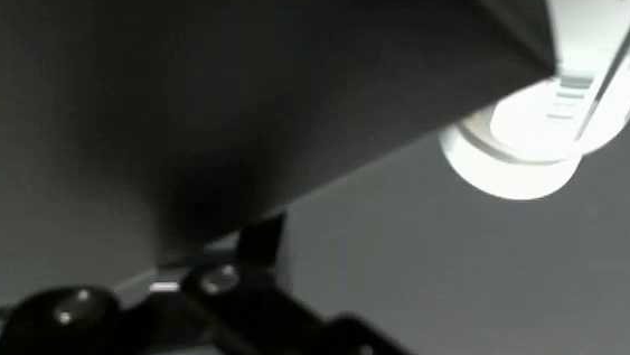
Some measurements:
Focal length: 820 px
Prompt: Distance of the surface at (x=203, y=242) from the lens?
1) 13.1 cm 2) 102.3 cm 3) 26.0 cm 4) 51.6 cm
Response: 1

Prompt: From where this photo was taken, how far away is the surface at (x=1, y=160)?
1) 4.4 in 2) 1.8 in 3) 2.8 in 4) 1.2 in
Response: 1

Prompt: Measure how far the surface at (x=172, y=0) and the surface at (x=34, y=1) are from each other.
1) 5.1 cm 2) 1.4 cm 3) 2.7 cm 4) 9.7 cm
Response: 2

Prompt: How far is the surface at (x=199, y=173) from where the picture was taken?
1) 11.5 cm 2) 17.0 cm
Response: 1

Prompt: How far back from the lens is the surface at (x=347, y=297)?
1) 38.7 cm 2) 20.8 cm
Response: 1

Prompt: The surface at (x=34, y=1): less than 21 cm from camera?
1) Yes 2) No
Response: 1

